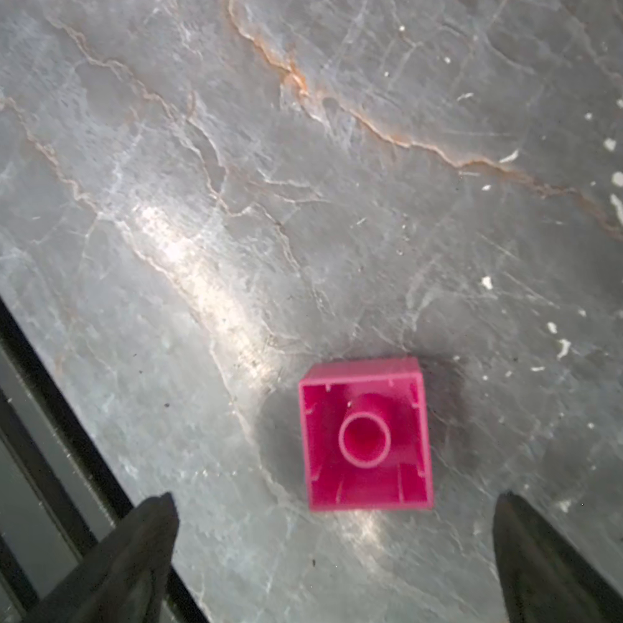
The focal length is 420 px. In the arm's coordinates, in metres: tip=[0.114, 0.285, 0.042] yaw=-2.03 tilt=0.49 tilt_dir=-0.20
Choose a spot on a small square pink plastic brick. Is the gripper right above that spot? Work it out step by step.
Small square pink plastic brick: at (368, 432)
Going straight down, the gripper lands at: (346, 488)
Gap right in the picture ≈ 0.005 m
Gap up in the picture ≈ 0.014 m
Picture right, in the arm's axes = (cos(yaw), sin(yaw)) = (cos(-2.03), sin(-2.03)) = (-0.443, -0.896)
Picture up, in the arm's axes = (-sin(yaw), cos(yaw)) = (0.896, -0.443)
Move = gap right · picture right + gap up · picture up = 0.005 · (-0.443, -0.896) + 0.014 · (0.896, -0.443) = (0.010, -0.011) m
New position = tip + move = (0.114, 0.285) + (0.010, -0.011) = (0.124, 0.274) m
Length of the move = √(0.010² + (-0.011)²) = 0.015 m
Lined up (within 0.02 m)? 0.015 < 0.02, so yes
